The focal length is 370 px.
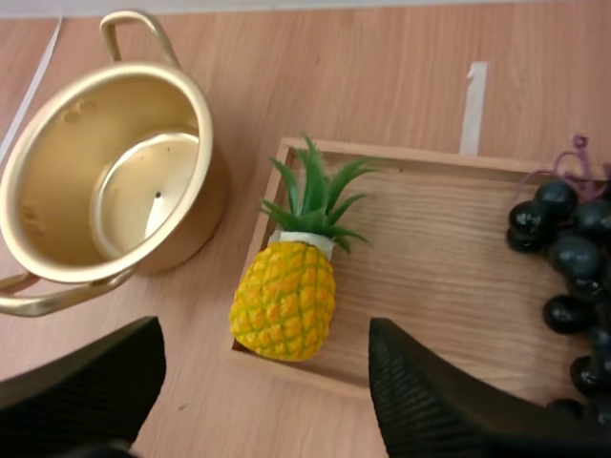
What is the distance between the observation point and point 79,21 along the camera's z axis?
41.8 cm

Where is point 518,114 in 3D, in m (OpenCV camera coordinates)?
(0.146, -0.083, 0.255)

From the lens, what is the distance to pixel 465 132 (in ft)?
0.855

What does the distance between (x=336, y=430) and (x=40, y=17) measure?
0.548 meters

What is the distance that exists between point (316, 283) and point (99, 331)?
0.648 feet

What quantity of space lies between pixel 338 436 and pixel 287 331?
3.38 inches

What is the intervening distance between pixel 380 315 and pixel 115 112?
26.2cm

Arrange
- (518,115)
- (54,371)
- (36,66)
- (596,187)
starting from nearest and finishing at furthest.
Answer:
(54,371)
(596,187)
(518,115)
(36,66)

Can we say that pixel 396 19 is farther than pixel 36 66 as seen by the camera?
No

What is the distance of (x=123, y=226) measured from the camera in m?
0.307

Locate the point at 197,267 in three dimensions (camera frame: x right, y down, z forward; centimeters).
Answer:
(-8.5, 2.7, 28.5)

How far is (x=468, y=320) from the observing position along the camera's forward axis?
0.217 meters

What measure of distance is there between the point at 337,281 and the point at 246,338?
0.076 m

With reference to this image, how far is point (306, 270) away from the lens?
0.199 m

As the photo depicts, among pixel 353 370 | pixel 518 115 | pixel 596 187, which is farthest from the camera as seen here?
pixel 518 115

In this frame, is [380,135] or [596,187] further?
[380,135]

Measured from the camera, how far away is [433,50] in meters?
0.288

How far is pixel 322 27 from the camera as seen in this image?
32.4 cm

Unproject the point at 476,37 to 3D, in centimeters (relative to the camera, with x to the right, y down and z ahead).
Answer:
(13.0, -15.0, 28.1)

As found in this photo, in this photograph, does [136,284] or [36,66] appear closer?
[136,284]

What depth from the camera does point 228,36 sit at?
0.351 m

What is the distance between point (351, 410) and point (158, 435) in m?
0.136

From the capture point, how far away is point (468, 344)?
213 millimetres
